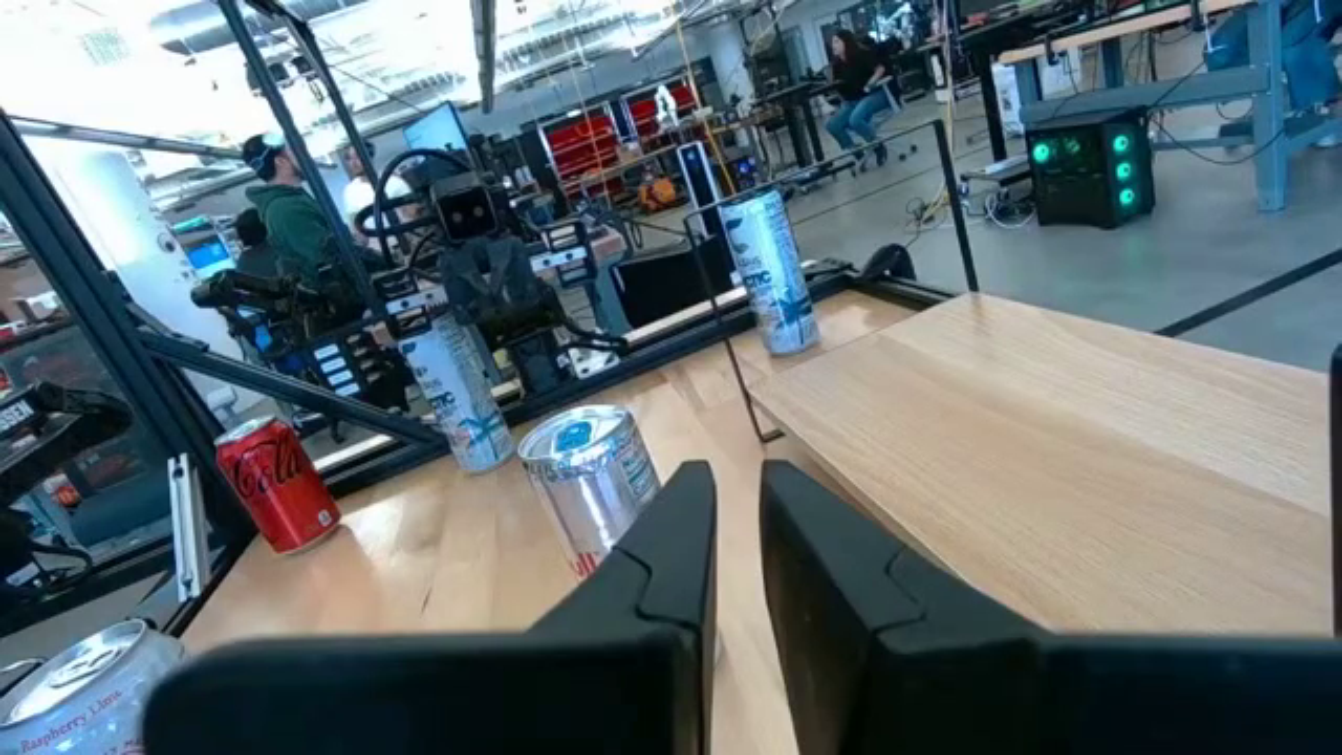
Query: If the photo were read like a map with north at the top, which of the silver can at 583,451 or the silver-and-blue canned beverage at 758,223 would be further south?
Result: the silver can
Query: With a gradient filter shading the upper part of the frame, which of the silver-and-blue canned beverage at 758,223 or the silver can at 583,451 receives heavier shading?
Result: the silver-and-blue canned beverage
